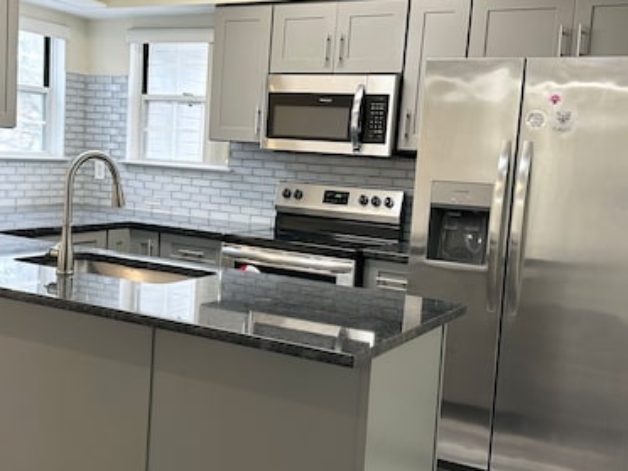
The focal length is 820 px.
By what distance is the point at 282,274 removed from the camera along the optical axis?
4422 mm

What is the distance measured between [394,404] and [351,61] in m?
2.64

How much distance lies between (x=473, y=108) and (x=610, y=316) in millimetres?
1033

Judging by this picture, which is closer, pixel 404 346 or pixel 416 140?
pixel 404 346

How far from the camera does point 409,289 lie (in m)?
3.84

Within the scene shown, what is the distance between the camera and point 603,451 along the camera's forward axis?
350 cm

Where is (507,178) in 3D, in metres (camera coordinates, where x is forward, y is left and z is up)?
(3.57, -0.81, 0.24)

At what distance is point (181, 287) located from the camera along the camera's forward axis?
8.62ft

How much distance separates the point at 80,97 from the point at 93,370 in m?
3.69

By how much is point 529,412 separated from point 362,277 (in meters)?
1.06

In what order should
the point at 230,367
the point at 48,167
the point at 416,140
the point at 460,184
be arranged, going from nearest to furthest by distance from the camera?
the point at 230,367, the point at 460,184, the point at 416,140, the point at 48,167

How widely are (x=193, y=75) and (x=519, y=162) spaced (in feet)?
8.85

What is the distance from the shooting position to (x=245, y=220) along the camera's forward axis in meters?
5.34

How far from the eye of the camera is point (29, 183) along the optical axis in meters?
5.41

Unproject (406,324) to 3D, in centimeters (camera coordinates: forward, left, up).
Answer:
(230, -25, -25)

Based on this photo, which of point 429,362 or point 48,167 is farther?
point 48,167

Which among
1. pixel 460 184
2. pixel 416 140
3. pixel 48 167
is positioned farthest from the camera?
pixel 48 167

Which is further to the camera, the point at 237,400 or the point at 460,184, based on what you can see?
the point at 460,184

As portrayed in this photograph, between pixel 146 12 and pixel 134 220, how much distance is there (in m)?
1.42

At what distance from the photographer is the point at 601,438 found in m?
3.51

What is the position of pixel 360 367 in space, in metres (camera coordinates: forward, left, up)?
(2.07, -0.11, -0.33)

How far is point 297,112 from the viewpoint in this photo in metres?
4.65

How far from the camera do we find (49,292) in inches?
93.0
